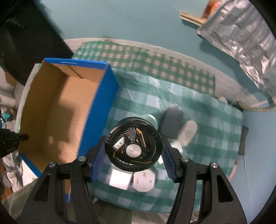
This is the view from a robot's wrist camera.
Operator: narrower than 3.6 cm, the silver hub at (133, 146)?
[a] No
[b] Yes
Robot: [b] Yes
